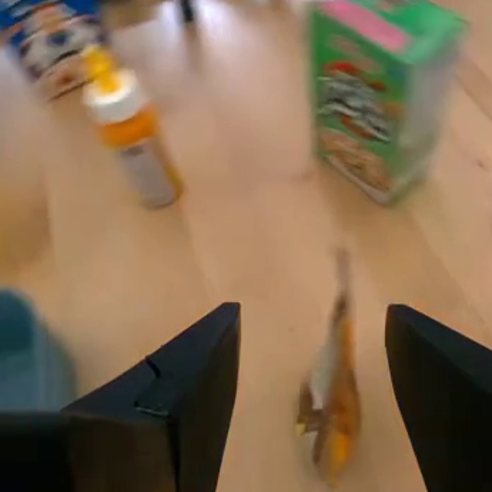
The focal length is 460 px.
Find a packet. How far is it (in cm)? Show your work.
Location: (42, 12)
Endpoints: (4, 39), (104, 39)
Span in the image = 104 - 4 = 100 px
Real span ≈ 7.4 cm
Depth = focal length * real span / span in the image = 460 * 7.4 / 100 = 34.0 cm
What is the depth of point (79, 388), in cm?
26.8
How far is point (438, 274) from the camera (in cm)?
28.4
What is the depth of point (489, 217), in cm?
30.1
